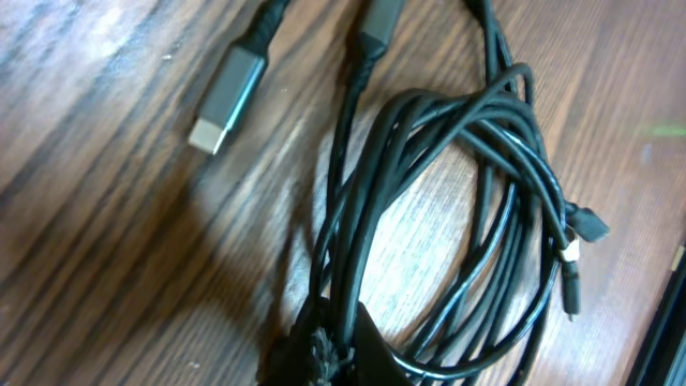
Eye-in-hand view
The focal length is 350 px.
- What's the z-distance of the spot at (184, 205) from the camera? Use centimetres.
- 9.4 cm.
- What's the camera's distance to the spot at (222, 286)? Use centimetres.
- 10.3 cm.
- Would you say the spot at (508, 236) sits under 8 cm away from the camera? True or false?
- False.
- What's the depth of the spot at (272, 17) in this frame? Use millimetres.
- 96 mm.
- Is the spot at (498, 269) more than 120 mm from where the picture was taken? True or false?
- True.
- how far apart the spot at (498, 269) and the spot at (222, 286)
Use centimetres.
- 12.0 cm.
